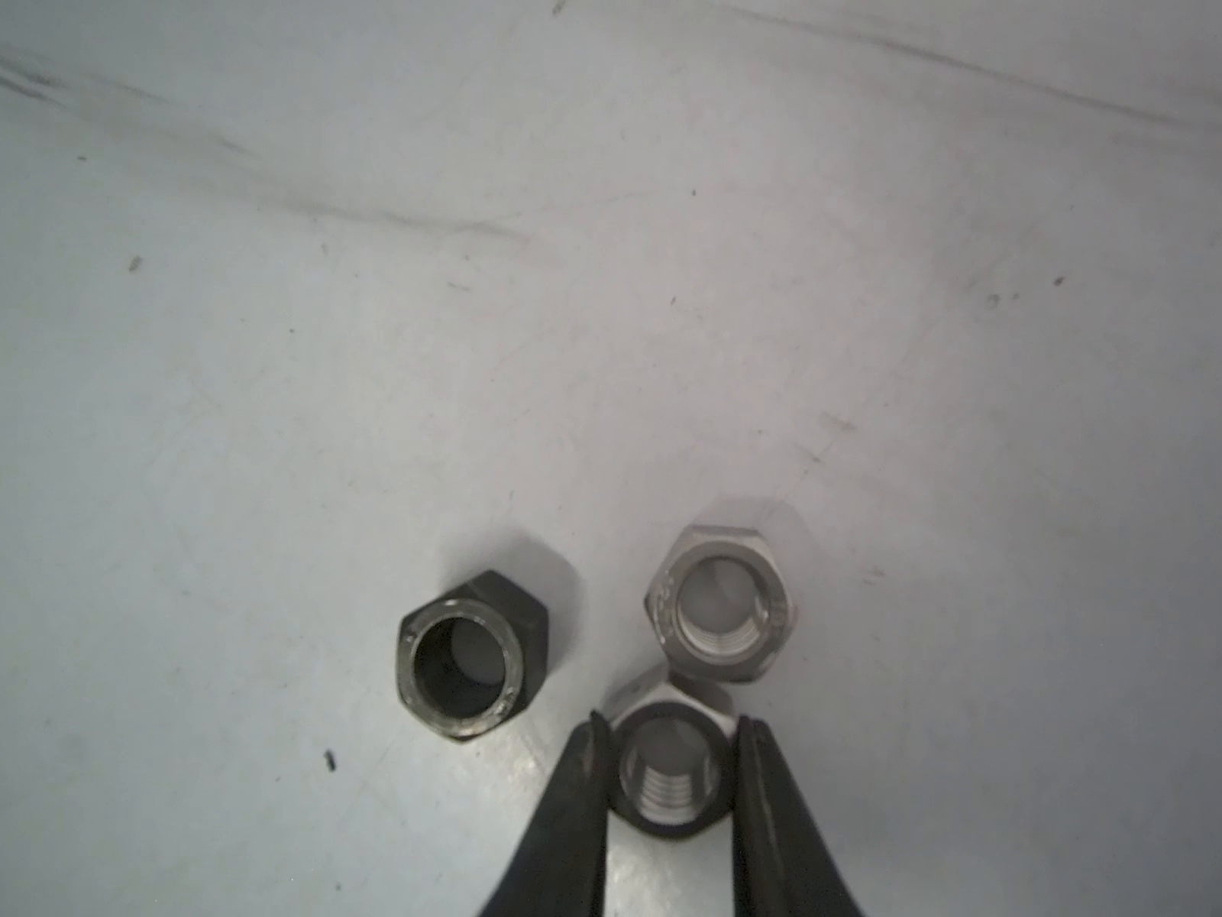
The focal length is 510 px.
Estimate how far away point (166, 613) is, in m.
0.099
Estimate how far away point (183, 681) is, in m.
0.099
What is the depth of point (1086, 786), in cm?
9.2
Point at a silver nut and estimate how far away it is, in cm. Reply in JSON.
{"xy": [672, 724], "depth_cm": 9.2}
